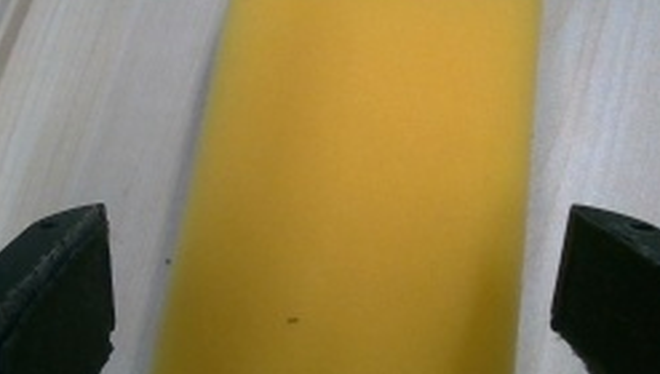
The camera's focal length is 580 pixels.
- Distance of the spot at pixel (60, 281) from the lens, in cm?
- 7.5 centimeters
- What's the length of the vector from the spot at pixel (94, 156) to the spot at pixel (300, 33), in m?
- 0.070 meters
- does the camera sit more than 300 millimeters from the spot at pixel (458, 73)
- No
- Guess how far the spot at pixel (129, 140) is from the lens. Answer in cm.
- 15.8 centimeters
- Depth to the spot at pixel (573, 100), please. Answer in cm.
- 16.1 centimeters
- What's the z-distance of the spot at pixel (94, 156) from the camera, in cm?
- 15.7 centimeters
